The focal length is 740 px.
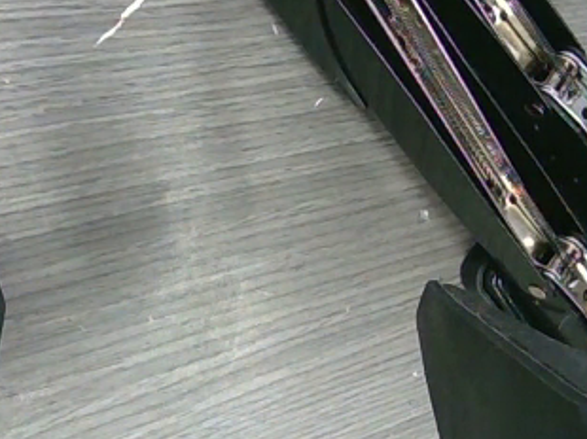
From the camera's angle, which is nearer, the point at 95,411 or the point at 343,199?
the point at 95,411

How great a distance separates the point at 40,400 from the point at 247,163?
8.2cm

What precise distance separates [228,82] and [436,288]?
87 millimetres

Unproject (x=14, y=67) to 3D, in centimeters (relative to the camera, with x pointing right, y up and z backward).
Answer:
(-6.6, 3.6, -16.8)

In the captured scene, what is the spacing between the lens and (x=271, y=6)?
0.202m

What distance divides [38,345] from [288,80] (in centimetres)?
9.8

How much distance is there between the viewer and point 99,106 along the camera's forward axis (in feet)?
0.592

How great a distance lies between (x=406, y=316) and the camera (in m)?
0.243

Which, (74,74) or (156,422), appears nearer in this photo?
(74,74)

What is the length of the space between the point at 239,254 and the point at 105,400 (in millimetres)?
53

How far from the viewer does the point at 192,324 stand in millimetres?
202

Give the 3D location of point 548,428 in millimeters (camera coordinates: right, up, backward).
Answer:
(31, -26, -96)

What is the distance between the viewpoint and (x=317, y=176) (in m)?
0.218

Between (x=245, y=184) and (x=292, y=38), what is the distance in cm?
4.3

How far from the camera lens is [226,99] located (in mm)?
199

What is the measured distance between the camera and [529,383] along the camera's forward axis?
101 mm

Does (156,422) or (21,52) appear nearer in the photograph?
(21,52)

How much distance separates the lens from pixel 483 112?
0.220 metres

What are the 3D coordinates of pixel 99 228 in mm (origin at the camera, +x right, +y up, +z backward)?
(-49, -2, -185)

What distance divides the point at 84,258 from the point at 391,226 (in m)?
0.097

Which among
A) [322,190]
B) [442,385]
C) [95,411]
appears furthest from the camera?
[322,190]

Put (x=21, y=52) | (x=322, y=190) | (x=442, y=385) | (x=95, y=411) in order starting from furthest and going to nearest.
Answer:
1. (x=322, y=190)
2. (x=95, y=411)
3. (x=21, y=52)
4. (x=442, y=385)

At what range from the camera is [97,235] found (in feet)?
0.605
